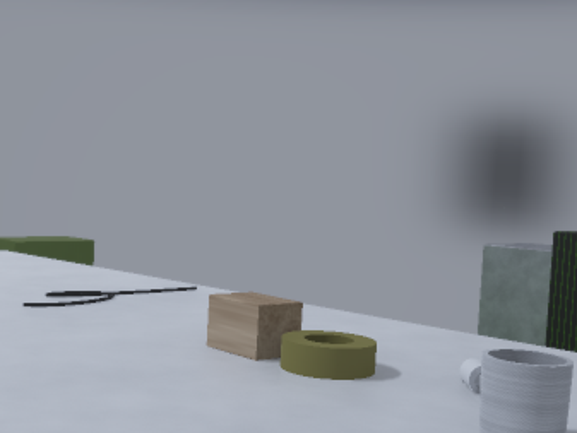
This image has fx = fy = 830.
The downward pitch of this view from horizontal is 2°.
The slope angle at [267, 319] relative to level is 90°.
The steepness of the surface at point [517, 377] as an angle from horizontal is 89°.
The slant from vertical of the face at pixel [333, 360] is 0°.
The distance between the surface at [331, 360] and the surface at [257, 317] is 6.3 centimeters.
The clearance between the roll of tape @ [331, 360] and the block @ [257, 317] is 0.8 centimeters.
